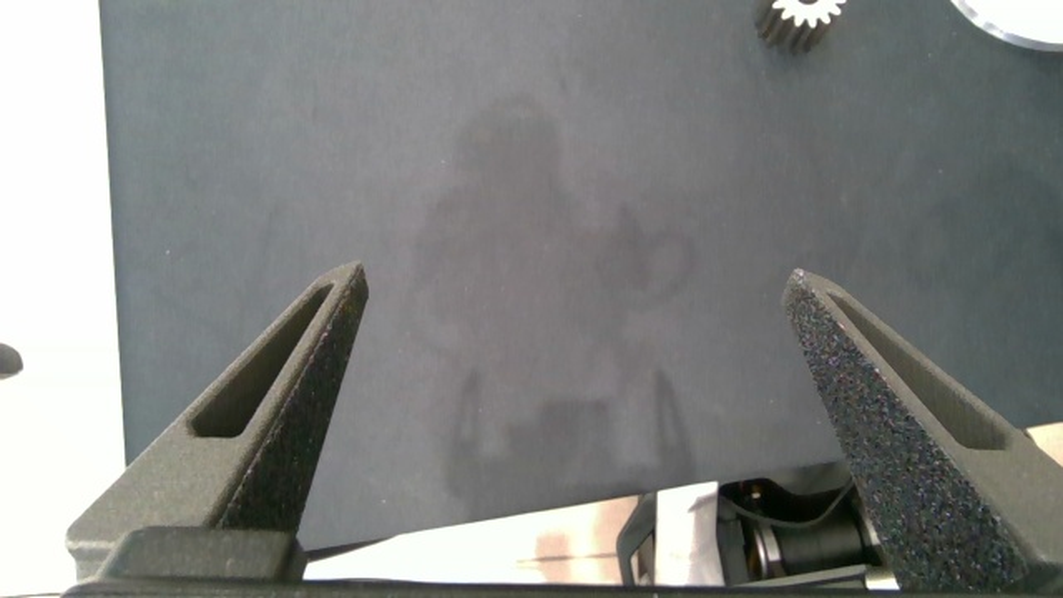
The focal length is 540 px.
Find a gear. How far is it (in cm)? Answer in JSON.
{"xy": [791, 32], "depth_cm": 31.8}
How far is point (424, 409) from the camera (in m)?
0.310
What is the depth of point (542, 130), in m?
0.333
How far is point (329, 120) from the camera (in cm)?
33.9
